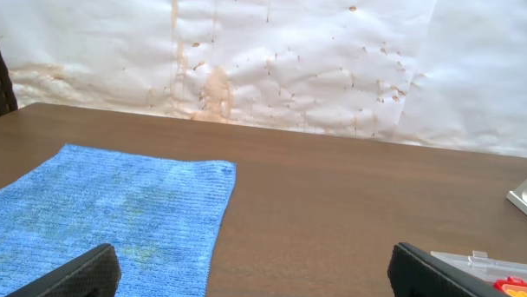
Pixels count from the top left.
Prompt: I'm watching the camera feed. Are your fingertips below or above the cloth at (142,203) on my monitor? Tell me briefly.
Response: The fingertips appear below the cloth at (142,203) in the picture.

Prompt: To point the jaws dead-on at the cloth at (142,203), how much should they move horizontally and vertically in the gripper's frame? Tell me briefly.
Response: Move 15.3 cm to the left and 14.5 cm down.

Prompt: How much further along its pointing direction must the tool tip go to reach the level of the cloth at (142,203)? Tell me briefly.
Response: Roughly 22.3 cm ahead of the tips.

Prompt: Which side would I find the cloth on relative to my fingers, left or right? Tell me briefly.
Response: Left, that's it.

